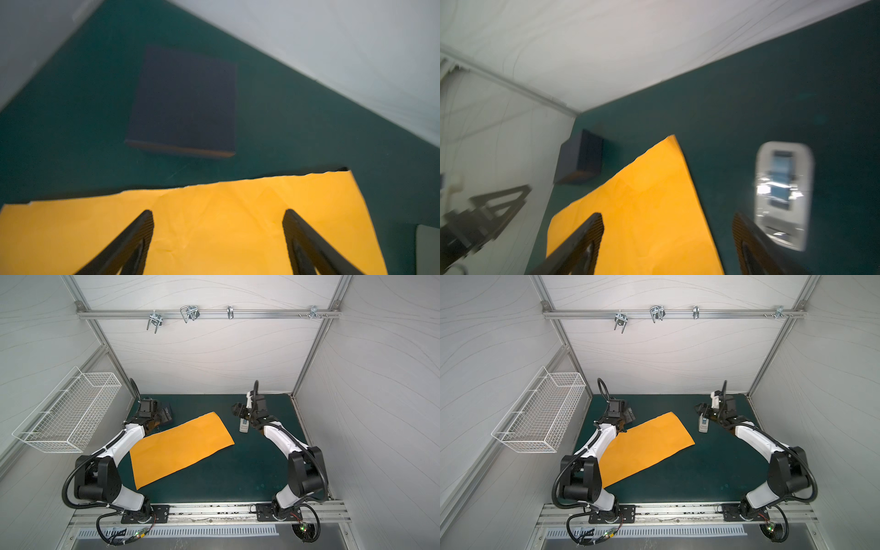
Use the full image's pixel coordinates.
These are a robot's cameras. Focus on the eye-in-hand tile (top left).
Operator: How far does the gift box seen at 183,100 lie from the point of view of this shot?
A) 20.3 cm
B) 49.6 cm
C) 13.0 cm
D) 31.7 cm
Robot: A
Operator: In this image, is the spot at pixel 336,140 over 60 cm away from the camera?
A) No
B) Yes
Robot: A
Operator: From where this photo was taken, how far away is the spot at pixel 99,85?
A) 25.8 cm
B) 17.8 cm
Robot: A
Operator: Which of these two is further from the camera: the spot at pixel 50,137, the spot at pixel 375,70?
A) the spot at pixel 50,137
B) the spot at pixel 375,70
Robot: B
